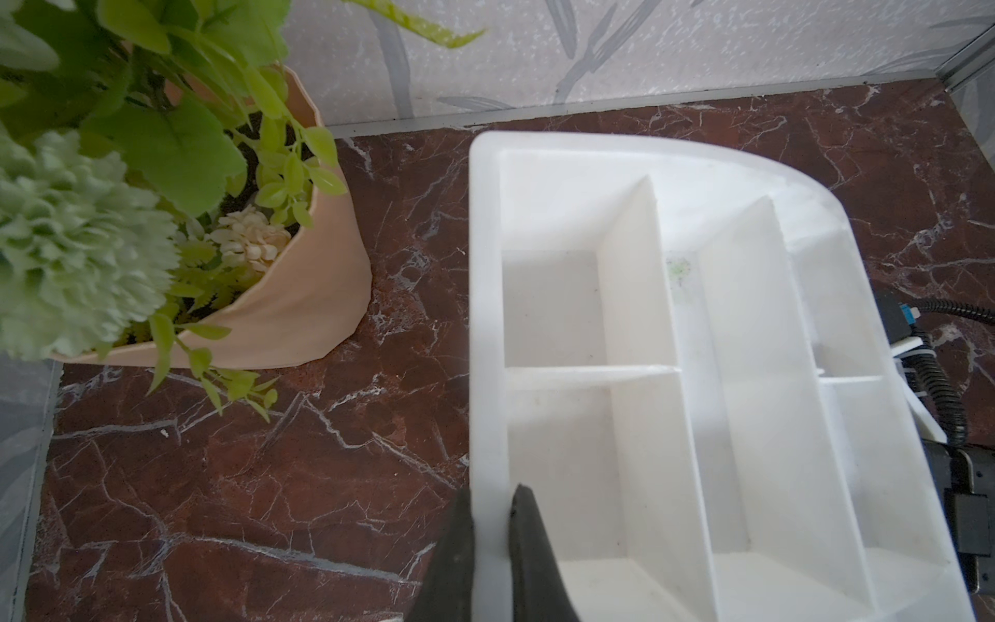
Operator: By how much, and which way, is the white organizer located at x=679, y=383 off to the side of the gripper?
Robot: Right by 6.4 centimetres
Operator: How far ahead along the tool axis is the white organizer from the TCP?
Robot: 3.5 centimetres
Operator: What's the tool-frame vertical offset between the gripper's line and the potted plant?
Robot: Up by 7.2 centimetres
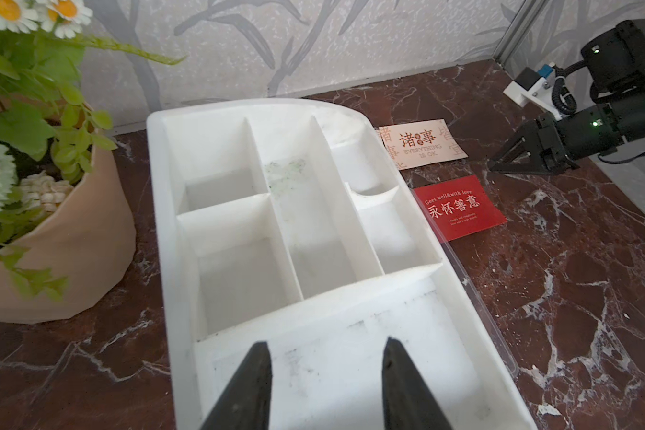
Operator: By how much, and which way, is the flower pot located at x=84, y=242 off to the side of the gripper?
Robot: Left by 21.6 centimetres
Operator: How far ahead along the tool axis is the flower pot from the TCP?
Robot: 16.8 centimetres
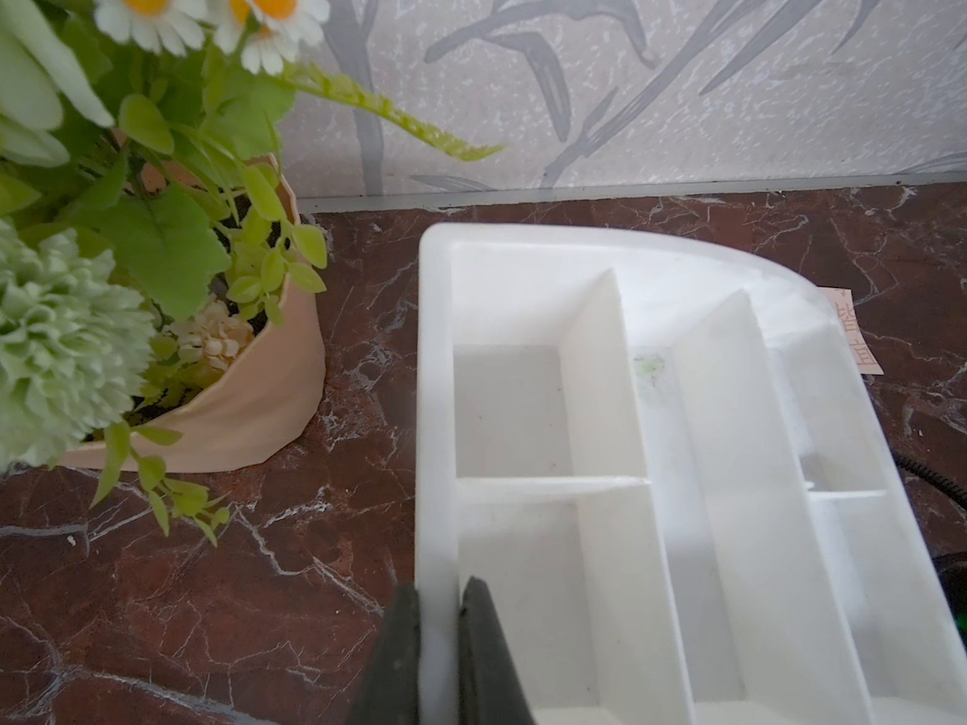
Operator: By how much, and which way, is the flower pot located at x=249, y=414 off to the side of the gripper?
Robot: Left by 10.7 centimetres
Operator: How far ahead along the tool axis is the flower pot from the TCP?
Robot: 13.3 centimetres
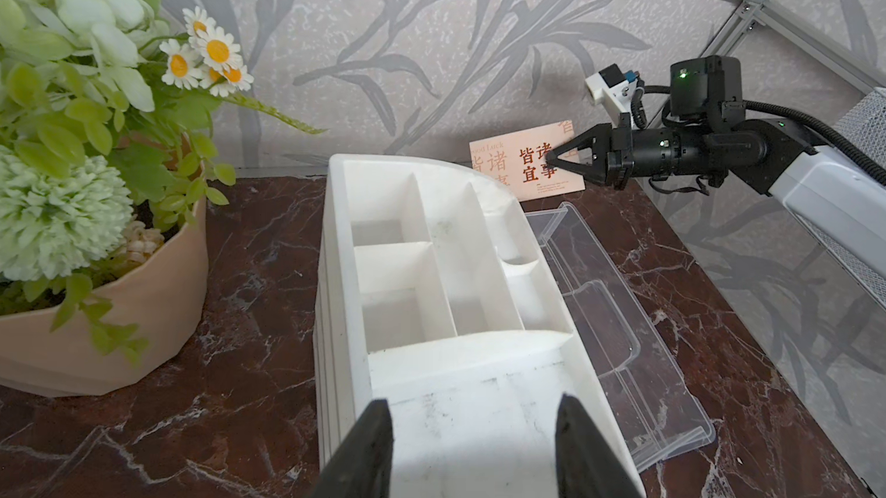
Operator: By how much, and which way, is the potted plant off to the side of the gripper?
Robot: Left by 17.5 centimetres
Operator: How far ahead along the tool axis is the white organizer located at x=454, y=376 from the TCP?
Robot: 12.0 centimetres
